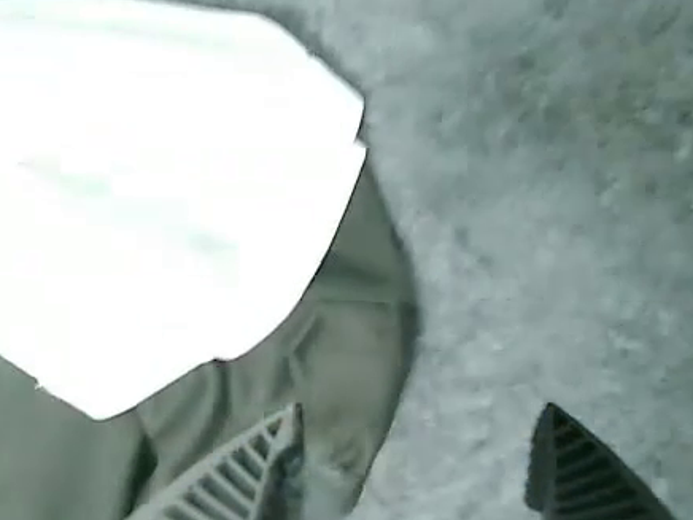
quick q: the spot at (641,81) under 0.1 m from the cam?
nope
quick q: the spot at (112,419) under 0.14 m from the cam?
nope
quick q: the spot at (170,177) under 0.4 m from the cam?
yep
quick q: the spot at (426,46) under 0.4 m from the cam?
yep
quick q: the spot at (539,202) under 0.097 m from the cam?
nope
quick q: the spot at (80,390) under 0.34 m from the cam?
yep
